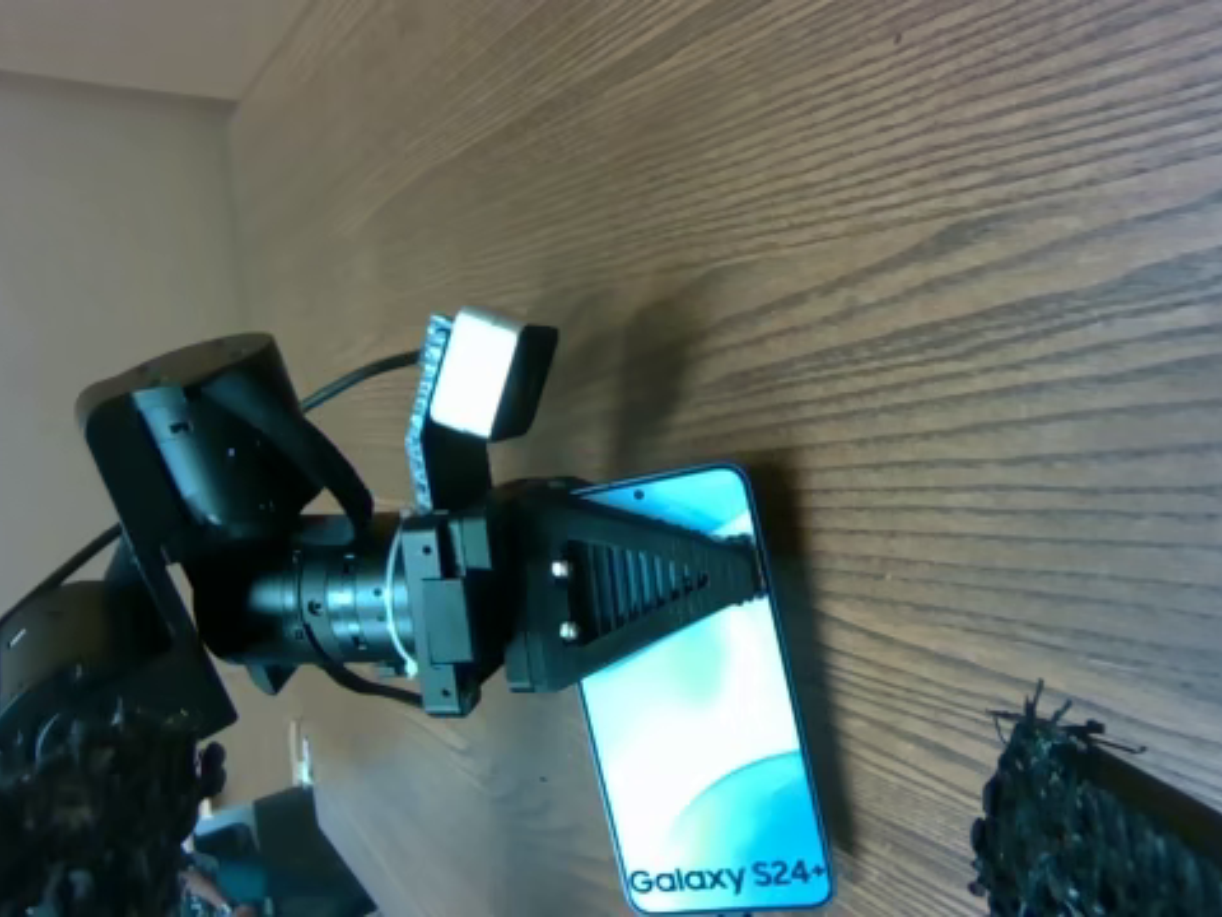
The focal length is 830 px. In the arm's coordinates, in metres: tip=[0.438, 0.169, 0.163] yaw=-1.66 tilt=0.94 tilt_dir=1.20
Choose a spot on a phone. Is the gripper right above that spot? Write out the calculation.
Phone: at (691, 704)
Spot straight below the gripper: (1173, 518)
Offset right in the image ≈ -0.125 m
Offset up in the image ≈ -0.091 m
Image right, in the arm's axes = (cos(yaw), sin(yaw)) = (cos(-1.66), sin(-1.66)) = (-0.089, -0.996)
Image up, in the arm's axes = (-sin(yaw), cos(yaw)) = (0.996, -0.089)
Move = offset right · image right + offset up · image up = -0.125 · (-0.089, -0.996) + (-0.091) · (0.996, -0.089) = (-0.080, 0.133) m
Target = tip + move = (0.438, 0.169) + (-0.080, 0.133) = (0.358, 0.302) m
Length of the move = √((-0.080)² + 0.133²) = 0.155 m
Lined up (within 0.02 m)? 0.155 ≥ 0.02, so no
